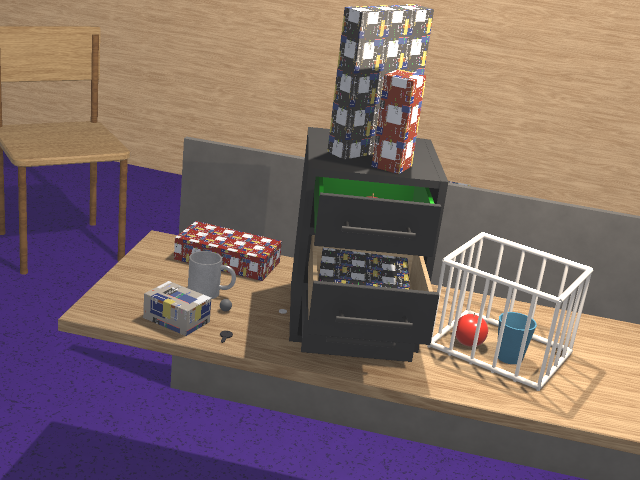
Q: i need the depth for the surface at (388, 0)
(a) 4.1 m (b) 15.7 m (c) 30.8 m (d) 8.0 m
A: a
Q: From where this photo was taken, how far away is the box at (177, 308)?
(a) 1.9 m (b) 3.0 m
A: a
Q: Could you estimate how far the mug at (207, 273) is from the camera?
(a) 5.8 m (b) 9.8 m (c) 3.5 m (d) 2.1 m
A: d
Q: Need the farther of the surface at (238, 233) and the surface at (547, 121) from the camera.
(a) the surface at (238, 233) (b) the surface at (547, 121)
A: b
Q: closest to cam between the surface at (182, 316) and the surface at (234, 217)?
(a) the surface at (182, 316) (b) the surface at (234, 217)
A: a
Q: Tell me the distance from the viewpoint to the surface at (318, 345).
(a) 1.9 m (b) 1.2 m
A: a
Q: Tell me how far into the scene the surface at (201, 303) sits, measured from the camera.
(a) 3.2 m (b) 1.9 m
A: b
